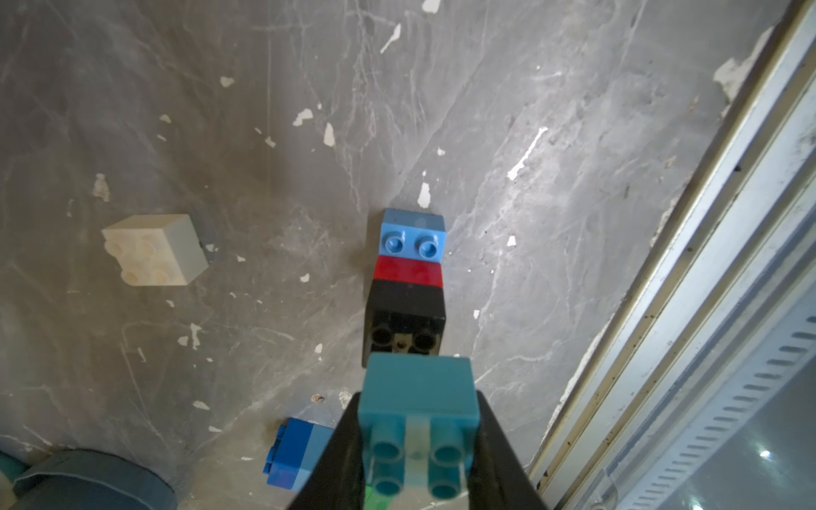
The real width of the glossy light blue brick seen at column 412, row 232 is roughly 3.1 cm.
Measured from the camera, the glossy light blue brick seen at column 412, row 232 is 13.3 cm away.
